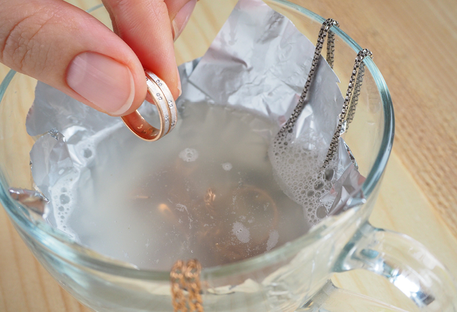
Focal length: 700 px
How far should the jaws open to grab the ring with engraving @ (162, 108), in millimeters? 19 millimeters
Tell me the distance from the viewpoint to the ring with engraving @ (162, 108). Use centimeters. Somewhere near 21.4 centimeters.
